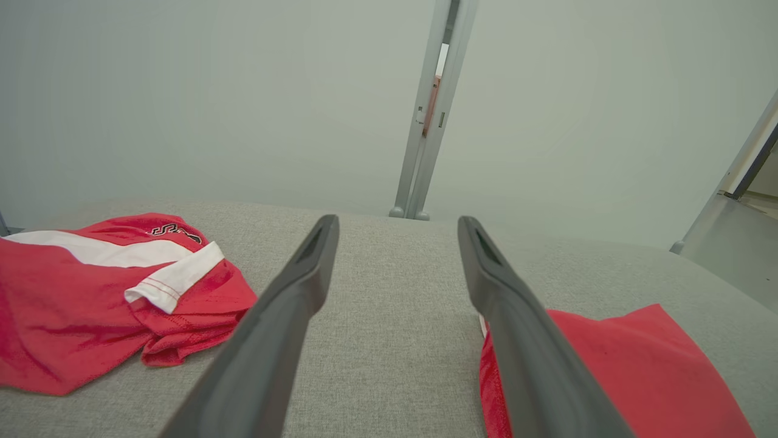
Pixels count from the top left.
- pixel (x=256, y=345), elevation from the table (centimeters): 15.6
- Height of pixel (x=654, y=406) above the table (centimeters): 3.6
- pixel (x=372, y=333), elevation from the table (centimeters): 0.0
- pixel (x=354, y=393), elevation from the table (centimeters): 0.0
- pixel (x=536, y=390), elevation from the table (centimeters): 16.2
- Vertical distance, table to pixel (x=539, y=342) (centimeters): 16.5
